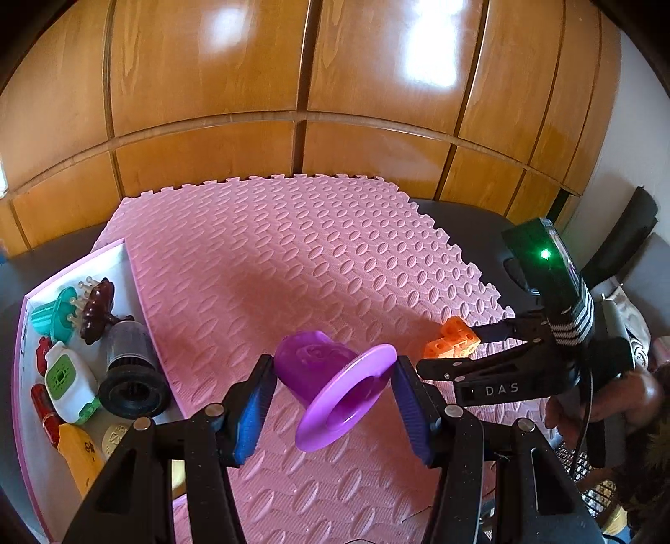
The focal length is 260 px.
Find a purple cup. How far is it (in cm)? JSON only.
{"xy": [335, 384], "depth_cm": 8.4}
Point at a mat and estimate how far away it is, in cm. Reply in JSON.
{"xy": [292, 250], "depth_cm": 31.5}
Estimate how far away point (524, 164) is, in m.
0.616
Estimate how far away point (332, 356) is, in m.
0.105
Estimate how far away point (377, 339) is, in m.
0.242
